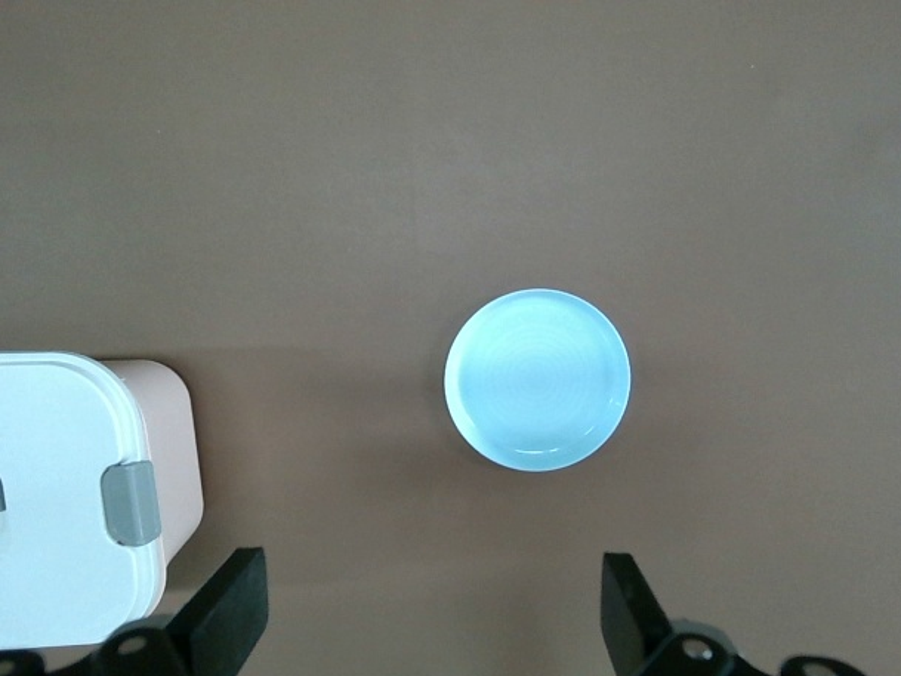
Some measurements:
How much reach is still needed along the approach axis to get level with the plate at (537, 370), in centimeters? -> approximately 41.5 centimeters
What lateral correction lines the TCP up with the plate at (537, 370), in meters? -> right 0.076 meters
